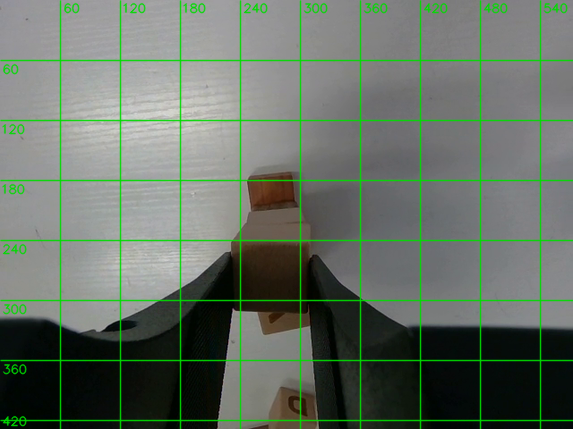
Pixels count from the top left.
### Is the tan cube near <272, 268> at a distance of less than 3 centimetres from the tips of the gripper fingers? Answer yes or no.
yes

